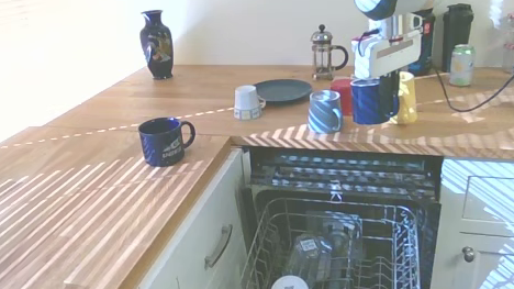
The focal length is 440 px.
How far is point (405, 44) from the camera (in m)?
0.945
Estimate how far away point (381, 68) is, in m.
0.901
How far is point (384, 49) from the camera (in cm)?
90.1
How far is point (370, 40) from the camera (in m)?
0.882
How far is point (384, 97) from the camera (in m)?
0.968
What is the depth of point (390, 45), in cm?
91.0
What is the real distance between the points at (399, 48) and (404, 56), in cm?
2.8
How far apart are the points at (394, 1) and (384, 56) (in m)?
0.174
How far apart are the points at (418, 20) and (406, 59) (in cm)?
8.6
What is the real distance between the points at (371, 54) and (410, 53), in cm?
13.8
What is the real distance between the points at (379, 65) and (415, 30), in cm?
12.9
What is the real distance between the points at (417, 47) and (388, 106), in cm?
14.5
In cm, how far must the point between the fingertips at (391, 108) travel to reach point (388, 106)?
1.3
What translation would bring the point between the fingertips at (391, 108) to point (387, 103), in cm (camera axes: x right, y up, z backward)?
-1.2, 1.0, 0.8
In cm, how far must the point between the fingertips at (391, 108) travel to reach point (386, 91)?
4.7
